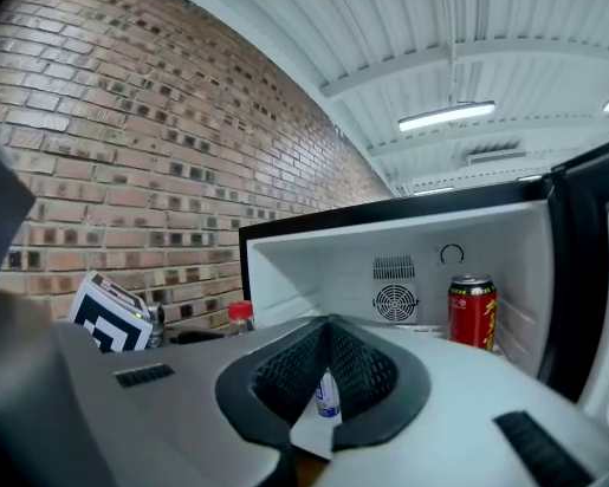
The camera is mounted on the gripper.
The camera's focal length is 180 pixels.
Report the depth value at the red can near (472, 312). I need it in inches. About 6.0 inches
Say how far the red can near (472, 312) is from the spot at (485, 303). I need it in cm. About 2.0 centimeters
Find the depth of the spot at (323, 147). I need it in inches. About 51.9 inches
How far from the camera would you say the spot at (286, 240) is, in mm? About 242 millimeters
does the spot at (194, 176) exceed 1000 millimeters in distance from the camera No
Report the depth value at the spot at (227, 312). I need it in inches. About 26.4 inches
